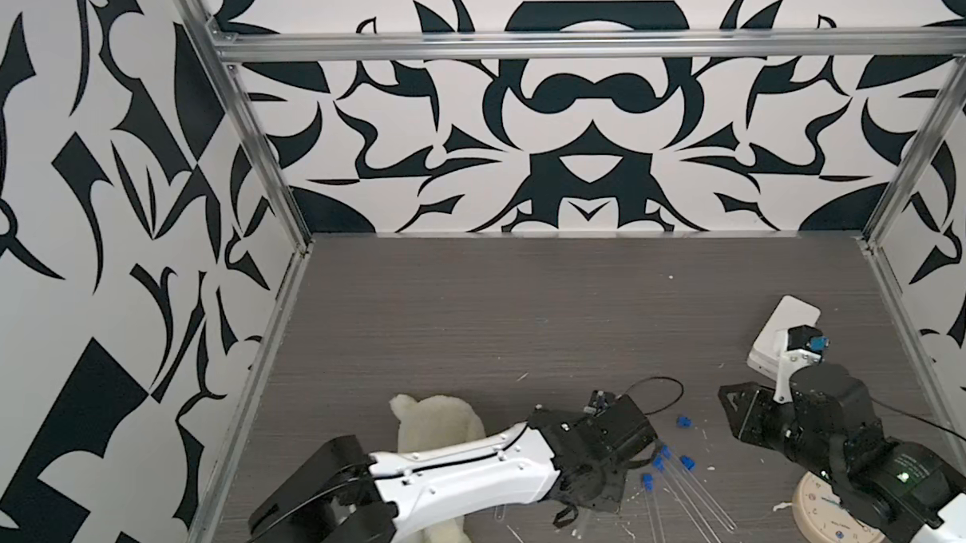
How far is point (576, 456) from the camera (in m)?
0.596
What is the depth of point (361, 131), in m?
1.083
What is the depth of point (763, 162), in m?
1.148
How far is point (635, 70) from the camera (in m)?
1.006
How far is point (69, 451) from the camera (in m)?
0.688
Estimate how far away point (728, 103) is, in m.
1.056
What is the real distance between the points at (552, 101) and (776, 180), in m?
0.467
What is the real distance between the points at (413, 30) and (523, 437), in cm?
68.1
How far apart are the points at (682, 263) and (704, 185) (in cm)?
16.5
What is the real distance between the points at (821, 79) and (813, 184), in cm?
22.7
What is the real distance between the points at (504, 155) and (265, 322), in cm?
55.8
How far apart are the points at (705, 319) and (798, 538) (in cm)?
38.4
